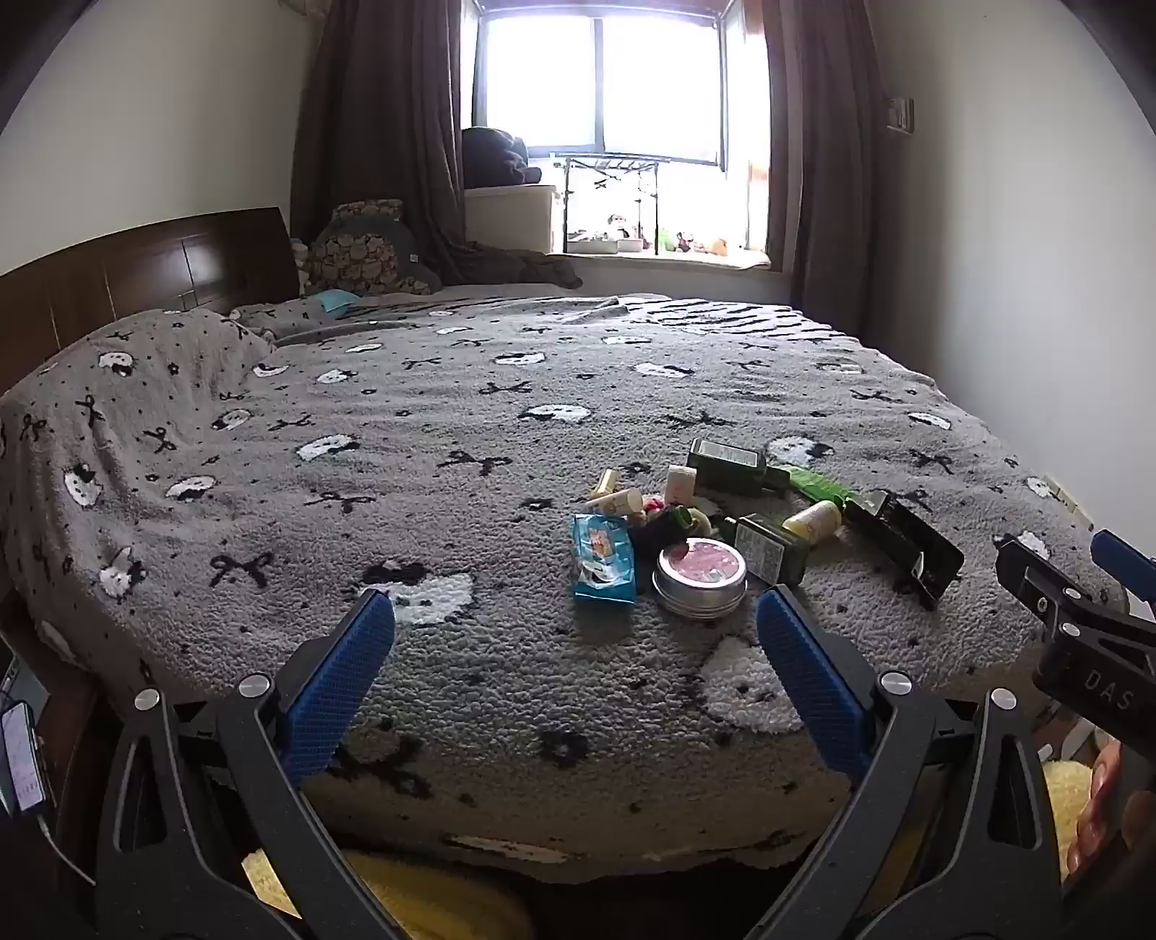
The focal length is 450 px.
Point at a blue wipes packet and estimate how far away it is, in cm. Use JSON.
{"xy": [603, 558], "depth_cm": 32.3}
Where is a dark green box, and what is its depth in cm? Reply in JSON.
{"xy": [772, 549], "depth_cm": 30.1}
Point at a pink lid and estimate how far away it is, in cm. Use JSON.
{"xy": [700, 576], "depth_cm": 28.4}
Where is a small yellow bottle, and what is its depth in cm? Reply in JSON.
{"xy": [814, 520], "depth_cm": 34.1}
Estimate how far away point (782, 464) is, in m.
0.469
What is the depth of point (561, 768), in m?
0.210
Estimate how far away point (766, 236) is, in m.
1.652
